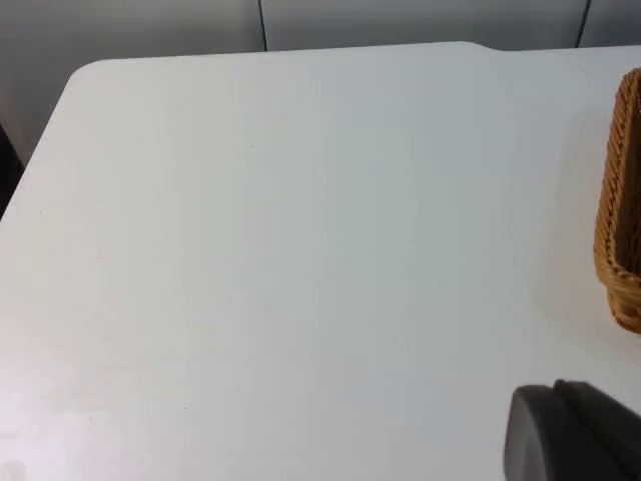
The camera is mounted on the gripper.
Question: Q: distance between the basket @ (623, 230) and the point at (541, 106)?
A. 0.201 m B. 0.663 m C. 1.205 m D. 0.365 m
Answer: A.

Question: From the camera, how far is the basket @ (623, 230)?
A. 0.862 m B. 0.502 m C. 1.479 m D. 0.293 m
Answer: B.

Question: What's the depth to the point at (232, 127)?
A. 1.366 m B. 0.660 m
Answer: B.

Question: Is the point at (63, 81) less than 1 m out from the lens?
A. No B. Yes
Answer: B.

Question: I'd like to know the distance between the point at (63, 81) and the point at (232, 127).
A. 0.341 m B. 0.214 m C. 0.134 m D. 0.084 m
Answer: A.

